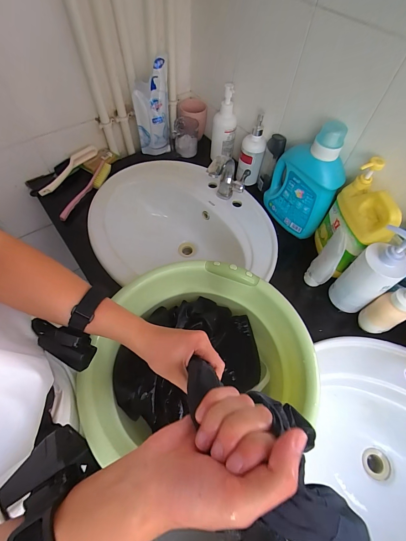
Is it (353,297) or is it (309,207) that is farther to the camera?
(309,207)

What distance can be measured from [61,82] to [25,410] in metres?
0.756

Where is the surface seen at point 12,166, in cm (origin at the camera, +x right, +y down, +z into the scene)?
(-53.5, -29.1, 74.9)

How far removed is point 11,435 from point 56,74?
2.531 feet

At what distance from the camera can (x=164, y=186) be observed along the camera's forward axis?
78.6 cm

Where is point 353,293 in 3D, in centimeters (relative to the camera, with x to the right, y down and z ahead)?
(31.6, 4.7, 56.1)

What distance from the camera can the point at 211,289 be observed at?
53.7 cm

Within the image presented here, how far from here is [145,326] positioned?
0.363 meters

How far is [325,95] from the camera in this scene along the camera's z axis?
642 millimetres

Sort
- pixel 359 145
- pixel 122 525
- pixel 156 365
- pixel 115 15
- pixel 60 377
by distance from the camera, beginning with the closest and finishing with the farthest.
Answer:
pixel 122 525
pixel 156 365
pixel 60 377
pixel 359 145
pixel 115 15

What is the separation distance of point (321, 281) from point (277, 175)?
0.316 meters

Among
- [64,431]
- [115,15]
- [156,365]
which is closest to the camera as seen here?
[64,431]

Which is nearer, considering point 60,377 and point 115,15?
point 60,377

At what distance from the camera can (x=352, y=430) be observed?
1.970 ft

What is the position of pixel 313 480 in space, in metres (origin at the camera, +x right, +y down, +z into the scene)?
(0.255, 0.485, 0.617)

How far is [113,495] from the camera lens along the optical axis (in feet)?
0.616

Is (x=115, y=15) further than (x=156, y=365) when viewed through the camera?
Yes

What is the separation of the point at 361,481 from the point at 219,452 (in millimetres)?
617

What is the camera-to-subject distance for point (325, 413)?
60.7 centimetres

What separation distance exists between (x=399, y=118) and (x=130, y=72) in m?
0.655

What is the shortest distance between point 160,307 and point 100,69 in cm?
64.8

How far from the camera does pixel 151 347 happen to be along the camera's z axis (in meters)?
0.345

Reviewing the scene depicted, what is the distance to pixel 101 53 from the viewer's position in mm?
671
